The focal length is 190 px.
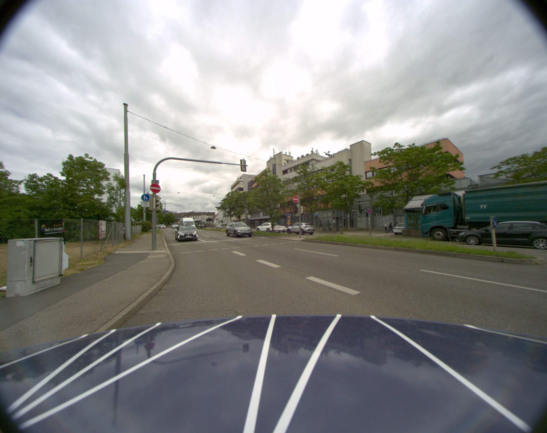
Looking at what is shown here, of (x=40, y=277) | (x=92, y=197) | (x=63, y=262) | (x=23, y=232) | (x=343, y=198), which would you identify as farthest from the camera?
(x=343, y=198)

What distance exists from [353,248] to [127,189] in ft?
58.6

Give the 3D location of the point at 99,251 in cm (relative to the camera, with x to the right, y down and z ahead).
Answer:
(-958, 182, 1053)

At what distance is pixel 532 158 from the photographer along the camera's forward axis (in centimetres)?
1972

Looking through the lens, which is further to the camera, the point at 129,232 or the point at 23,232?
the point at 129,232

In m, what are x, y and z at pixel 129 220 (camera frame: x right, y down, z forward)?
(-12.02, 0.14, 15.87)

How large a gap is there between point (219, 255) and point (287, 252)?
11.6ft

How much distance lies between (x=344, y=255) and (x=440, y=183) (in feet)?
89.9

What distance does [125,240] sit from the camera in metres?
15.6

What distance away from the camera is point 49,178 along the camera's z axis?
13.2 metres

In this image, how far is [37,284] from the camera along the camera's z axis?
4.14 m

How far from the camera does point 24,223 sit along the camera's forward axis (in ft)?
39.7

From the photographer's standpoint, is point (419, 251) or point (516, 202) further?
point (516, 202)

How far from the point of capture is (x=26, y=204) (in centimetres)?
1205

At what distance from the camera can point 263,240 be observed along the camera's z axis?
56.0ft

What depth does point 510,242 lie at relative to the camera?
10677 millimetres

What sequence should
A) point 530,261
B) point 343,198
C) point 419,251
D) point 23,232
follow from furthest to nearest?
point 343,198 > point 23,232 > point 419,251 > point 530,261

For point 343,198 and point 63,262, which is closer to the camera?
point 63,262

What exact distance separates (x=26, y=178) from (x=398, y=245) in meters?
23.9

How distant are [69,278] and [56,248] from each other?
5.31 feet

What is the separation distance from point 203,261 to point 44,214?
509 inches

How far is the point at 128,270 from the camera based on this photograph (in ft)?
21.4

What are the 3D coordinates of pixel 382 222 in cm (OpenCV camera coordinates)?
(2093, 68, 3708)
